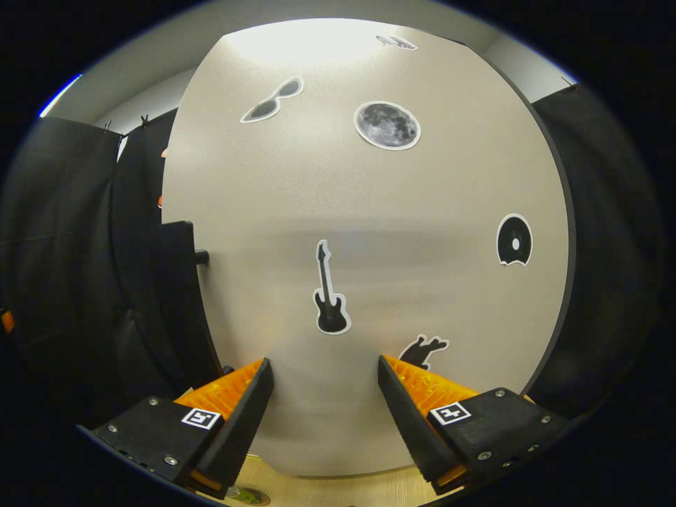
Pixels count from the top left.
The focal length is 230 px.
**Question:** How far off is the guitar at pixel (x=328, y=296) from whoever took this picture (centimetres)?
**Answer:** About 14.8 centimetres from the camera.

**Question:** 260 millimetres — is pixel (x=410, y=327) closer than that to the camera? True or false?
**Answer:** True

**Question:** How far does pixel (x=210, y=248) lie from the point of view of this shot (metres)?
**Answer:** 0.143 metres.

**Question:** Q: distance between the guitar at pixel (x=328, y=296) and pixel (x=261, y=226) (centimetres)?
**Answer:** My estimate is 7.0 centimetres.

